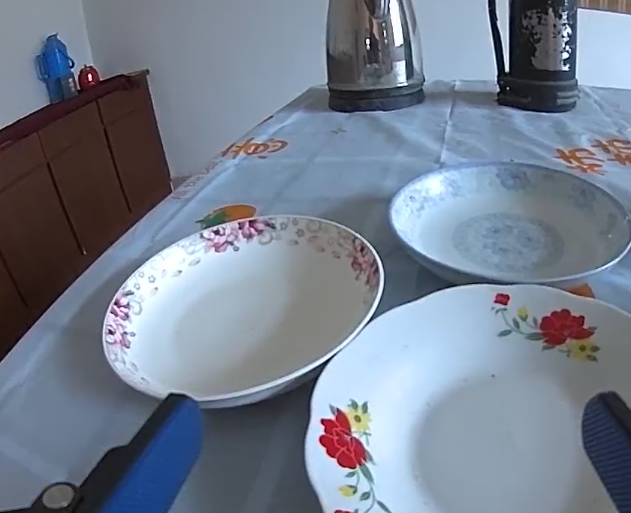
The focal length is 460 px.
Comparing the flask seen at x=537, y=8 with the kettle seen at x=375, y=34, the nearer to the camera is the flask.
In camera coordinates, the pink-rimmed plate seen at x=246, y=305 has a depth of 30.5 centimetres.
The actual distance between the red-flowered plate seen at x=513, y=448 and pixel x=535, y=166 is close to 26.4 centimetres.
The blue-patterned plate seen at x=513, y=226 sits 33.2 centimetres from the camera.
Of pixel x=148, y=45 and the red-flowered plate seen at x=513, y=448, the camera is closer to the red-flowered plate seen at x=513, y=448.
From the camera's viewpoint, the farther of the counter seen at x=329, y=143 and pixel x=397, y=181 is the counter seen at x=329, y=143.
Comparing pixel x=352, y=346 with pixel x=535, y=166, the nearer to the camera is pixel x=352, y=346.
